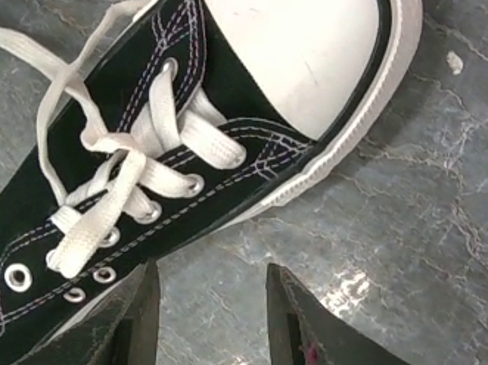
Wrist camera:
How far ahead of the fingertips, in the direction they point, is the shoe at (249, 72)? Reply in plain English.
In the pointing direction, the distance still to close between the jaws and the shoe at (249, 72) is 7 cm.

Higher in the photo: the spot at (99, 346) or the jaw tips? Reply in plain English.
The jaw tips are higher in the photo.

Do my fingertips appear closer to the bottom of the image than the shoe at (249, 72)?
Yes.

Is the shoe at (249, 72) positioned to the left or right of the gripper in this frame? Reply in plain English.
Aligning the TCP with the shoe at (249, 72) requires a shift to the right.

